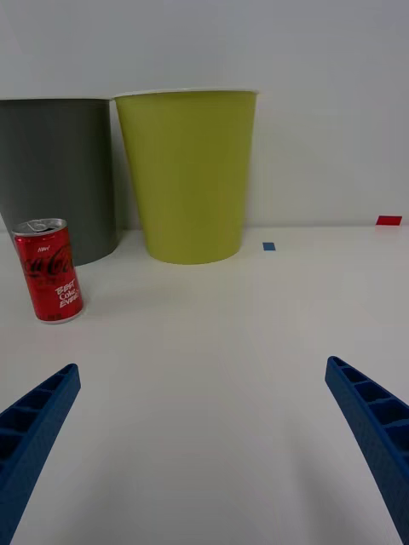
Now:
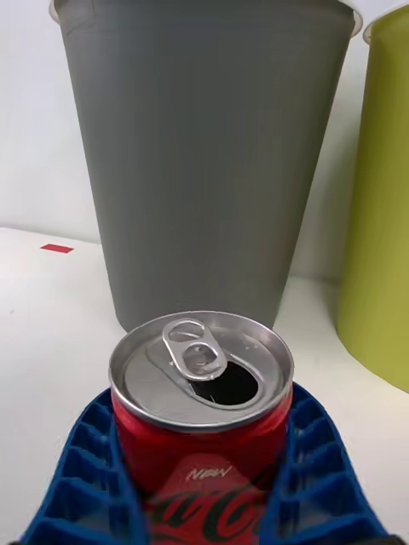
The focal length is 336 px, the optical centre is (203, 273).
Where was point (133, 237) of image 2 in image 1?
[18, 209]
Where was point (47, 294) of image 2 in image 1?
out of view
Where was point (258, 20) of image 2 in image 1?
[50, 111]
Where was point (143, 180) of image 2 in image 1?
[16, 180]
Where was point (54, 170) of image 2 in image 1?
out of view
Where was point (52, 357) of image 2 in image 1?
out of view
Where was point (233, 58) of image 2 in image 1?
[43, 126]
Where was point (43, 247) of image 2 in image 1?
out of view
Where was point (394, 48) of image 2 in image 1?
[118, 111]
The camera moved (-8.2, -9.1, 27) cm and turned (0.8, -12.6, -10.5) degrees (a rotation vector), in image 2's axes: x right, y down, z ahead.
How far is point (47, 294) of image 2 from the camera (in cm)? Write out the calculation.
Match in image 1: out of view, so can't triangulate
Depth ~ 34.1 cm
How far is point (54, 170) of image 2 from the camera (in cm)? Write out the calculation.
Match in image 1: out of view, so can't triangulate
Depth ~ 45.8 cm
